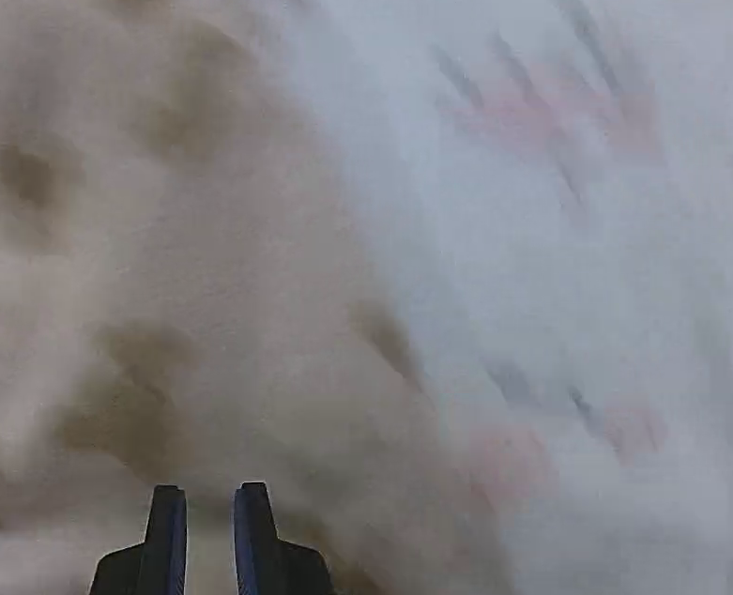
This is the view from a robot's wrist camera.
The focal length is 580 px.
**Estimate how far from the lens pixel (67, 561) is. Use a full sentence.**
The z-distance from the camera to pixel (67, 561) is 16.3 cm.

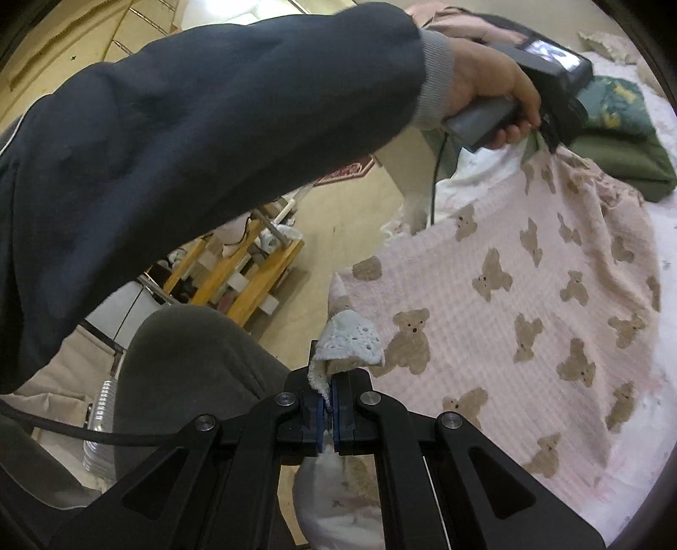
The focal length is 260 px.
**Estimate how far from the lens pixel (307, 330) is. Use a full sentence.**
The z-distance from the camera to pixel (307, 330) is 119.6 cm.

